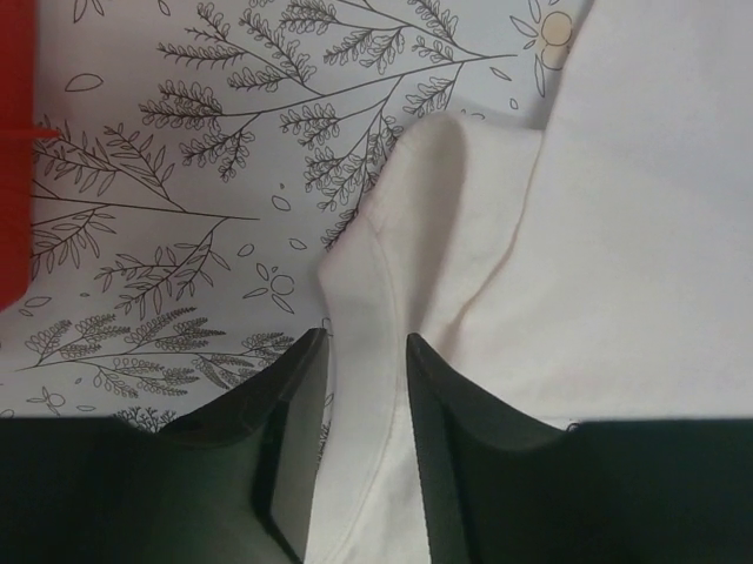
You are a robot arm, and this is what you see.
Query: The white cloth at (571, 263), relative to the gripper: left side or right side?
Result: Confirmed: right.
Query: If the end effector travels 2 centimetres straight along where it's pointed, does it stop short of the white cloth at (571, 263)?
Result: yep
